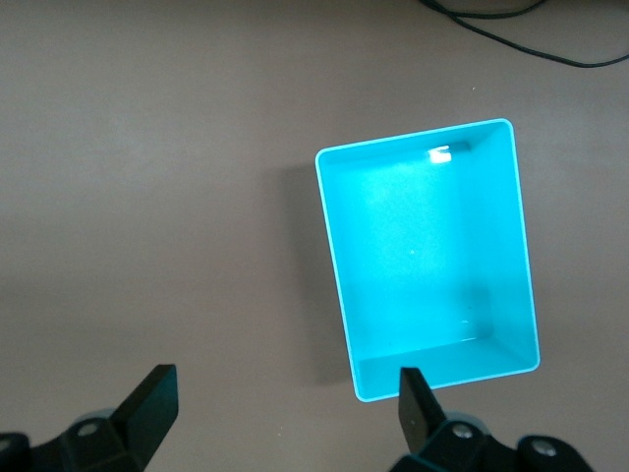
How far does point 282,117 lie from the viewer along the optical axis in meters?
0.541

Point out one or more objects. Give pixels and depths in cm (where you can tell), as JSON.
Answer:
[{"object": "cable", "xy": [519, 47]}, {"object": "turquoise bin", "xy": [423, 246], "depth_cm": 56.2}]

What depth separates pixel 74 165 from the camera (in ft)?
1.768

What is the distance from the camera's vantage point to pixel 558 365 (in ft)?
1.926

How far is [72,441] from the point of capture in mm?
100

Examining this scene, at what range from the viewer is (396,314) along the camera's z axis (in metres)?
0.571

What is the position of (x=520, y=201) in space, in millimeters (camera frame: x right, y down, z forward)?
(242, -43, 450)

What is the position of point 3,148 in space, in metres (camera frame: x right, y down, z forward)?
(-0.444, -0.125, 0.534)

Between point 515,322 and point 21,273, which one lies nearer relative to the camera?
point 515,322

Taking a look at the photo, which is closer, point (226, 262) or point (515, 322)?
point (515, 322)

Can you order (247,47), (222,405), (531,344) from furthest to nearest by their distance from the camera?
(222,405) → (247,47) → (531,344)

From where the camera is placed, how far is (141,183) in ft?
1.785

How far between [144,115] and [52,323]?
1.100 ft

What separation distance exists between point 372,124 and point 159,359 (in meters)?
0.470

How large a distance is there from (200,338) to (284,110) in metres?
0.357

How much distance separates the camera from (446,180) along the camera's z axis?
21.82 inches

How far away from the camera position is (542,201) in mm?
562

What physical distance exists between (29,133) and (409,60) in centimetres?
54.7
